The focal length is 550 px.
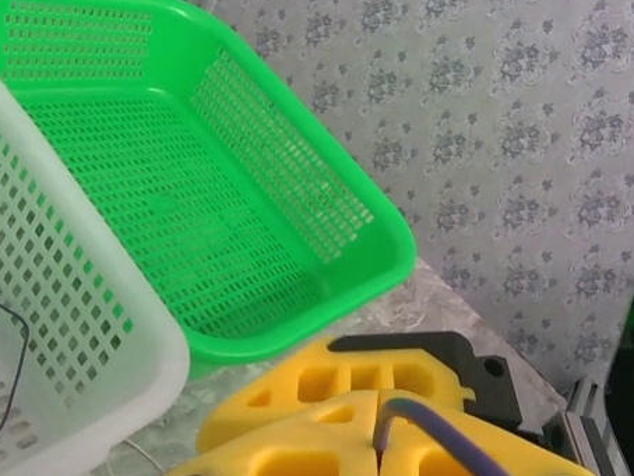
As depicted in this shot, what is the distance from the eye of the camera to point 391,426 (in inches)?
2.99

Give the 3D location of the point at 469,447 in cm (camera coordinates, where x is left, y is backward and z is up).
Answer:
(-1.7, -6.1, -2.4)

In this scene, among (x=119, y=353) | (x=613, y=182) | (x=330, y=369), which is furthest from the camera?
(x=613, y=182)

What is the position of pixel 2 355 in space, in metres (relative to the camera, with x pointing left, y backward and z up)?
(0.186, -0.344, -0.069)

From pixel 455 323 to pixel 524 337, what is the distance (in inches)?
5.61

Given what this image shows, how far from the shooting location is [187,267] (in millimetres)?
458

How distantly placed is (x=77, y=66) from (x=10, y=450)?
34.8cm

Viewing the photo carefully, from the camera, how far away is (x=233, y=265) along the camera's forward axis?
1.585 ft

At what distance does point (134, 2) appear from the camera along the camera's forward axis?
1.716 ft

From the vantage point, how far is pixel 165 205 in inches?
19.39

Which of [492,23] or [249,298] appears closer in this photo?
[249,298]

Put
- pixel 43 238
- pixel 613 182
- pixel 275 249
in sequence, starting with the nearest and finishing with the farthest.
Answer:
pixel 43 238 → pixel 275 249 → pixel 613 182

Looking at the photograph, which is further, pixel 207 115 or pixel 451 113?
pixel 451 113

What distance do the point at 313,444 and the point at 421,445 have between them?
1.4 cm

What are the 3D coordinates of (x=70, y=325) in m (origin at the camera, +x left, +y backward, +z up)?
(0.138, -0.324, -0.049)

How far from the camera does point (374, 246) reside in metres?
0.486

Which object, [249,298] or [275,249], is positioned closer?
[249,298]

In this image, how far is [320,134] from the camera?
1.696 feet

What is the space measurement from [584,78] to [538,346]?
0.327 metres

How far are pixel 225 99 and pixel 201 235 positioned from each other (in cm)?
16.1

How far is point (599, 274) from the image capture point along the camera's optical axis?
0.596 m

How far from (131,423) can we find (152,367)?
0.111ft

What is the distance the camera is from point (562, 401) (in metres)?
0.587
